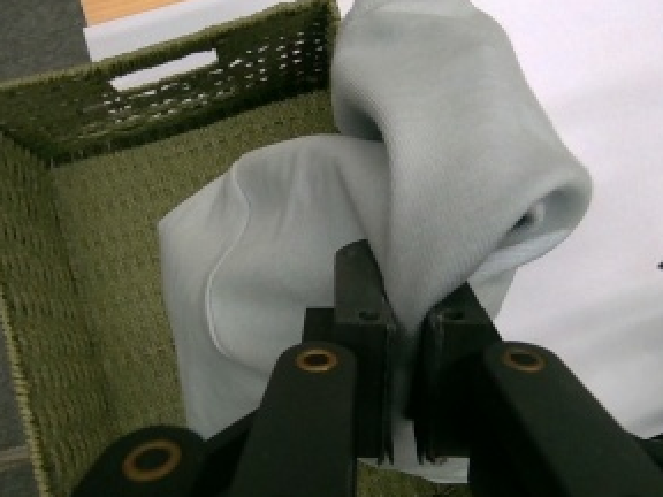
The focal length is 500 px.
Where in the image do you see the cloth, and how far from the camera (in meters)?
[401,208], 0.095 meters

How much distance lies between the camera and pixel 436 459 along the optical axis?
8.5cm

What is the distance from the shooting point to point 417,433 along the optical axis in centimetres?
9.0

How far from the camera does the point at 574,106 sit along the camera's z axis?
1.495ft

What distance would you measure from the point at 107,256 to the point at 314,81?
0.23 meters

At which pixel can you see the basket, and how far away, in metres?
[65,242], 0.408 metres

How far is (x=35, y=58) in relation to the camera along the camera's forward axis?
1.10 m

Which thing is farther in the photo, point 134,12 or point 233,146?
point 134,12

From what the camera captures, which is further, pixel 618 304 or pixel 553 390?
pixel 618 304

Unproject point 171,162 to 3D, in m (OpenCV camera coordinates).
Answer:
(-0.135, -0.073, 0.421)

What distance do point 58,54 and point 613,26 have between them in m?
1.10

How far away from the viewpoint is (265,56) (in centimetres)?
37.7

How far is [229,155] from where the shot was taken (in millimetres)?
424

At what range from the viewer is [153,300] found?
1.332ft

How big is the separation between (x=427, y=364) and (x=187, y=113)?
1.221 ft

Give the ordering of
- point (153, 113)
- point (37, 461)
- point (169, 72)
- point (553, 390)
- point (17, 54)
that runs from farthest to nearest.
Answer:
1. point (17, 54)
2. point (169, 72)
3. point (153, 113)
4. point (37, 461)
5. point (553, 390)

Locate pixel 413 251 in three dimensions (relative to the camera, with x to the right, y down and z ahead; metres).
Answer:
(0.015, 0.001, 0.092)

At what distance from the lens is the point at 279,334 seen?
0.15 m

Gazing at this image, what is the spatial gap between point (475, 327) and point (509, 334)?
0.38m
